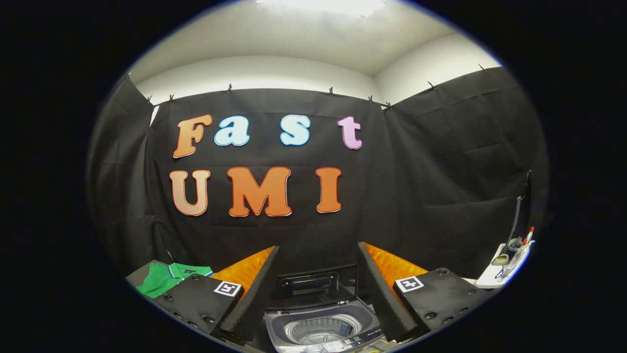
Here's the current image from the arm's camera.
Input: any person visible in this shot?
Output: No, nobody in view.
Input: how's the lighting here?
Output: It's lit from overhead, with a bright, blown-out light at the top of the ceiling.
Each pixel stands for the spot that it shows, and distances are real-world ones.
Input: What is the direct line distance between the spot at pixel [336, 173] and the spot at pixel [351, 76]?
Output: I'd say 199.0 cm.
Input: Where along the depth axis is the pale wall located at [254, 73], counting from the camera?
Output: That's 134.0 cm.
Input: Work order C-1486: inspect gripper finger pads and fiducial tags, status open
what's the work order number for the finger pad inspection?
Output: C-1486
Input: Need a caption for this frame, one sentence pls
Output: Fisheye view from a gripper facing an open-lidded washing machine, with colourful letters on black fabric behind it.
